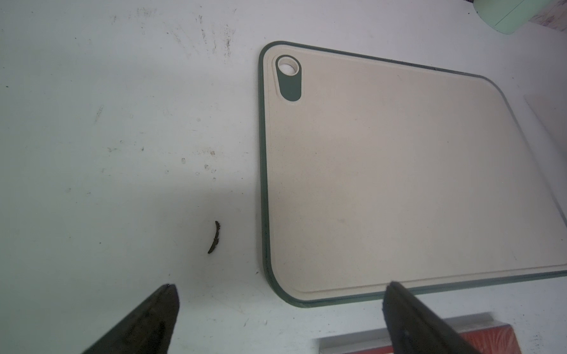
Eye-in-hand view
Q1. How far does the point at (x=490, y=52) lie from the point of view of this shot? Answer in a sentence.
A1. That's 39.5cm.

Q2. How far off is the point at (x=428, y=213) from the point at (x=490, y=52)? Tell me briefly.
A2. roughly 37.3cm

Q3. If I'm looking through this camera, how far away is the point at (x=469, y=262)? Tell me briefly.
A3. About 23.3cm from the camera.

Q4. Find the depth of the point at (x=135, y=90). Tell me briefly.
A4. About 21.3cm.

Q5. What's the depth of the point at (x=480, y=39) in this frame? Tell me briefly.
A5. About 40.2cm.

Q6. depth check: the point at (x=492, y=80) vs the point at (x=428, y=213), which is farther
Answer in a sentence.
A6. The point at (x=492, y=80), it's more distant.

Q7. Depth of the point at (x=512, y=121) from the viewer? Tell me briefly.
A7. 33.4cm.

